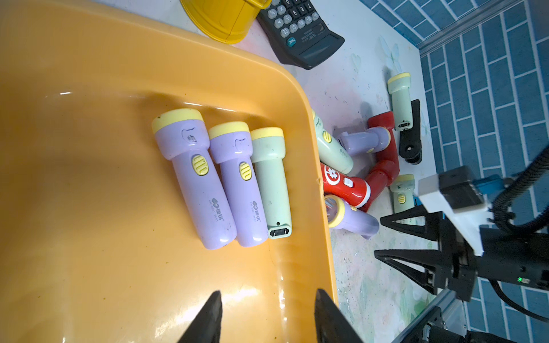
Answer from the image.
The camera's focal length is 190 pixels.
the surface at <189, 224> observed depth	7.9 inches
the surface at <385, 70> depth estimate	19.3 inches
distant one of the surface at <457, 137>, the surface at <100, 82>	The surface at <457, 137>
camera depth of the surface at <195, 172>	6.7 inches
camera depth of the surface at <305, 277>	9.1 inches
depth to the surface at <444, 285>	8.6 inches
